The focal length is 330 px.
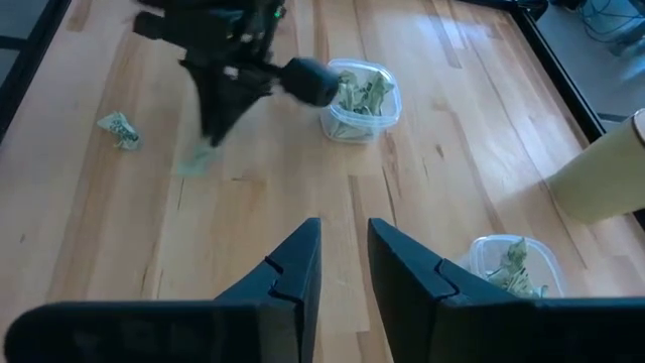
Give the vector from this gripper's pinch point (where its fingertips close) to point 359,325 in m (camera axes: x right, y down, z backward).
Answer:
(0.022, 0.107, -0.171)

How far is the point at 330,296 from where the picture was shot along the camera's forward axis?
11.27 inches

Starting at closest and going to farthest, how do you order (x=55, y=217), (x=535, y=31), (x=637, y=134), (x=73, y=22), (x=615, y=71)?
(x=55, y=217) < (x=637, y=134) < (x=73, y=22) < (x=535, y=31) < (x=615, y=71)

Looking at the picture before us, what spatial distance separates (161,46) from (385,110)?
27.4cm

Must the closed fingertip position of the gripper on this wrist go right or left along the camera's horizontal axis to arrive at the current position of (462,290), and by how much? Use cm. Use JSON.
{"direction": "right", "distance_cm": 1.6}

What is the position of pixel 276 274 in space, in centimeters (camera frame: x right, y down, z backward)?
(-0.9, 2.0, -6.7)

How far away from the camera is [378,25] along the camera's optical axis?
1.710 feet

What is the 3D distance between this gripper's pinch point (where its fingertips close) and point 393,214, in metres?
0.247

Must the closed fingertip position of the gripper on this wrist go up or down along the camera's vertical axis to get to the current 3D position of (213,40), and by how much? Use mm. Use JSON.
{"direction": "up", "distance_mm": 116}

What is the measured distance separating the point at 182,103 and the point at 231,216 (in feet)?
0.468

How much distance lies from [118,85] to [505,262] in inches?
16.54

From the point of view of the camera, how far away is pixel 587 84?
2.402 metres

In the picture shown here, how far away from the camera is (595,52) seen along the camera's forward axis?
8.751 ft

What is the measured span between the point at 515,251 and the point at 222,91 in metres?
0.299

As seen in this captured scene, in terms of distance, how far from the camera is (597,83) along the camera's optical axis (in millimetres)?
2441

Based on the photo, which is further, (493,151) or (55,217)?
(493,151)

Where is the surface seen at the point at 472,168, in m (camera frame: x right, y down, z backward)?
(0.189, -0.013, -0.409)

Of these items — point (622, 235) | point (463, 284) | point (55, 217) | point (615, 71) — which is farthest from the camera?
point (615, 71)

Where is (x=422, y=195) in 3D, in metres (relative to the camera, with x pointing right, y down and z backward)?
(0.114, 0.018, -0.370)

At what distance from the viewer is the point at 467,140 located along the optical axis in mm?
435

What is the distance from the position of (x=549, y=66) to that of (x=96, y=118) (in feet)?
2.262

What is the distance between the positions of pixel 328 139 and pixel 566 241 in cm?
30.9

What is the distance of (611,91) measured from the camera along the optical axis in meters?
2.423

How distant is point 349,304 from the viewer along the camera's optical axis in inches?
11.30

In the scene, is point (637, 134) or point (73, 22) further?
point (73, 22)

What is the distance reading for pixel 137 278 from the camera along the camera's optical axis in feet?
0.841

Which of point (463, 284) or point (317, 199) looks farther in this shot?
point (317, 199)
